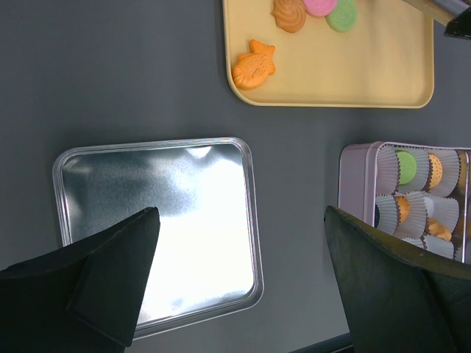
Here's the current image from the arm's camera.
If you slide a card upward over the picture from the bottom, which of the irregular orange cookie near (288, 12) or the orange fish near (254, 66) disappears later?
=> the irregular orange cookie
In top-left-origin pixel coordinates, is the y of the irregular orange cookie near (288, 12) minus the y of the orange fish near (254, 66) negative or positive?
=> negative
